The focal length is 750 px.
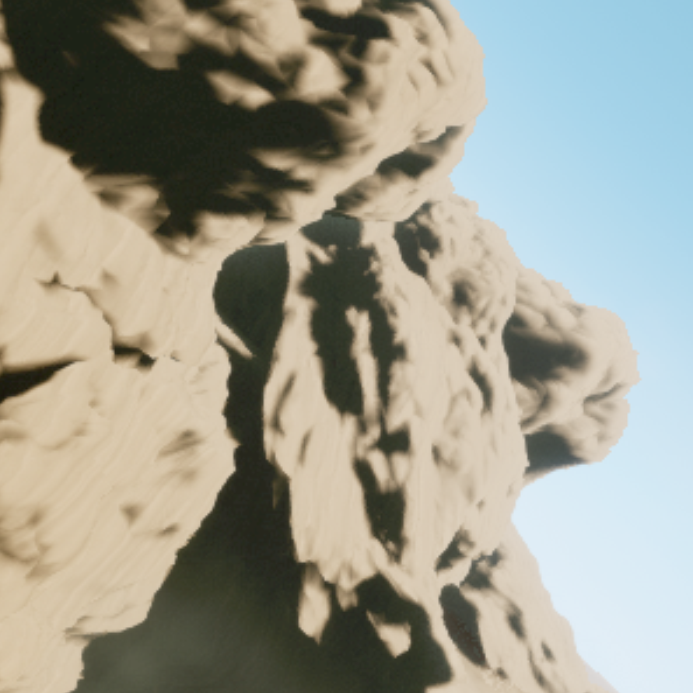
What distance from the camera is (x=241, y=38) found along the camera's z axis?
1042 inches

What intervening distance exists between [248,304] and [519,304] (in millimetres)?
32521

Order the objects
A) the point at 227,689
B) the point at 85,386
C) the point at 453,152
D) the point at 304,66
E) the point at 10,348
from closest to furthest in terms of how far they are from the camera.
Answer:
the point at 10,348, the point at 85,386, the point at 304,66, the point at 453,152, the point at 227,689

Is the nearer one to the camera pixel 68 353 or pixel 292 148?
pixel 68 353

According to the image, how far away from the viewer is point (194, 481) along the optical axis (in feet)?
116

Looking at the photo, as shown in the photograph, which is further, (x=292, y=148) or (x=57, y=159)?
(x=292, y=148)

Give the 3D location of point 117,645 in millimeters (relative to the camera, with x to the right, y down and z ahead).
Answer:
(-10666, 13832, 38996)

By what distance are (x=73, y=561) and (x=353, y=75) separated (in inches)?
815

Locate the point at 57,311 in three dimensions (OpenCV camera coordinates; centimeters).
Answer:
(-925, -132, 2508)

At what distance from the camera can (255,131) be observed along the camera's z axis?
2765 cm

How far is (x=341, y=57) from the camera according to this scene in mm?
28720

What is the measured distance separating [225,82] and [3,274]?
9.74 meters

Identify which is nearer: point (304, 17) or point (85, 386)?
point (85, 386)

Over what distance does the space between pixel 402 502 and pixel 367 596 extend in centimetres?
575

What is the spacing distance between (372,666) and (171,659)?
10.5 metres

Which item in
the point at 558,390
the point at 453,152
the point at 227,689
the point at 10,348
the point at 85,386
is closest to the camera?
the point at 10,348

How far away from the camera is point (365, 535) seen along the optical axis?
44.7 metres

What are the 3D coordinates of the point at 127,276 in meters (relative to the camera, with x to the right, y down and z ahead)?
(-7.75, -2.69, 27.37)

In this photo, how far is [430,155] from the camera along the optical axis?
38594mm

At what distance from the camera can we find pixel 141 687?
39.8 m

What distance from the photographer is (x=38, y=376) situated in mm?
24803

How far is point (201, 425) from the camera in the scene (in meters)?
31.4

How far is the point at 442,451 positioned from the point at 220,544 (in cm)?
1604
